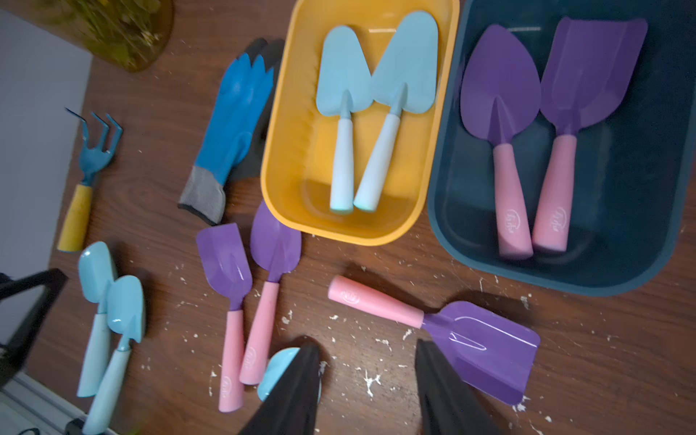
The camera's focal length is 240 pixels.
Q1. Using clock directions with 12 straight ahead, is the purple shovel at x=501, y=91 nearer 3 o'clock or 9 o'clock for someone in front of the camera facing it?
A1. 9 o'clock

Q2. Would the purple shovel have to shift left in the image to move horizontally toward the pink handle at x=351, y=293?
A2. yes

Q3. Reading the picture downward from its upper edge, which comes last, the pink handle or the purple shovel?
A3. the pink handle

